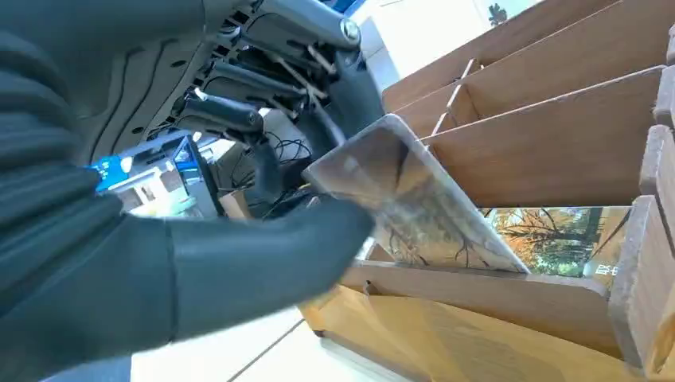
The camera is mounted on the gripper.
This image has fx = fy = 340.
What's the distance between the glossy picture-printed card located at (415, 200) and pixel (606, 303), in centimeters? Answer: approximately 4.8 cm
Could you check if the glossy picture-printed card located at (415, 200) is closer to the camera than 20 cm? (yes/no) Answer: yes
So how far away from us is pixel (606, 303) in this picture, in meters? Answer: approximately 0.073 m
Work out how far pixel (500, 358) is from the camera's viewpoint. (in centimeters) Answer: approximately 11.0 cm
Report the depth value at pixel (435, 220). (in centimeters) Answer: approximately 9.6 cm
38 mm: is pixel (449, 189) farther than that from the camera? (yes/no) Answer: yes
